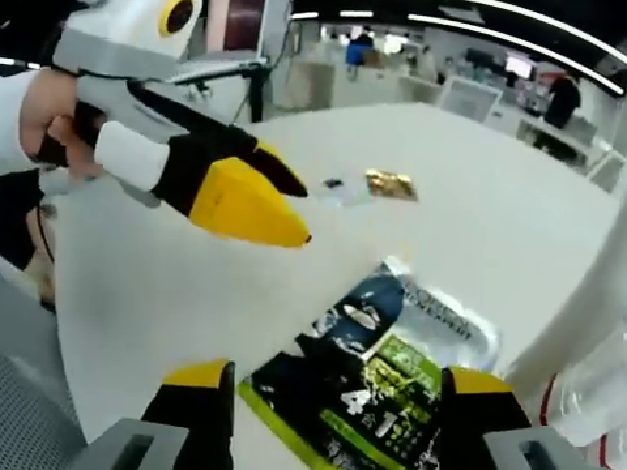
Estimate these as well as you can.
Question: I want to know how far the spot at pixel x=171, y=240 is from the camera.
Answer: 242 millimetres from the camera.

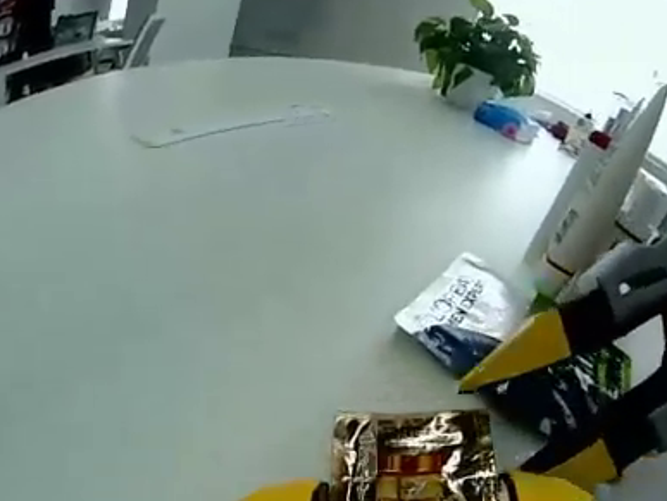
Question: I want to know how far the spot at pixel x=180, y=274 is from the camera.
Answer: 195 millimetres from the camera.

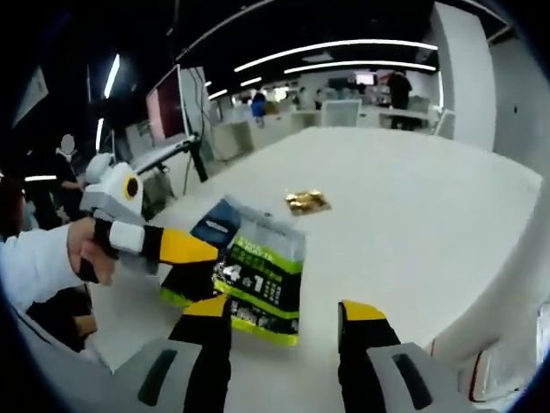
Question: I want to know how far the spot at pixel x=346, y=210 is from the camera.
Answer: 271 millimetres from the camera.

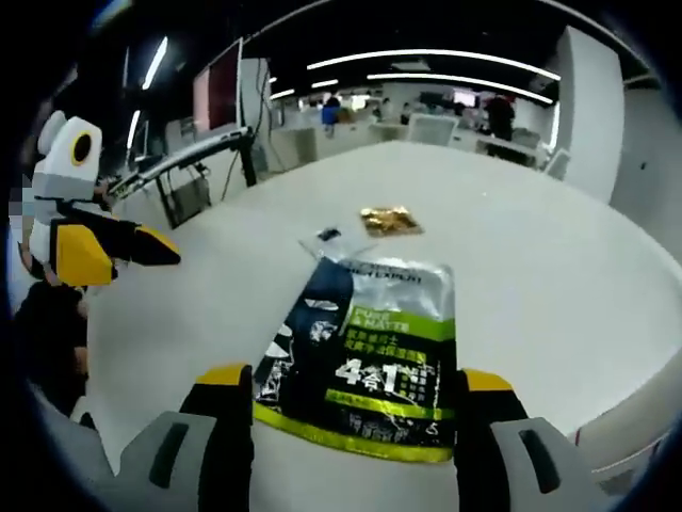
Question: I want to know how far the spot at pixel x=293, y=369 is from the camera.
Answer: 123 millimetres from the camera.

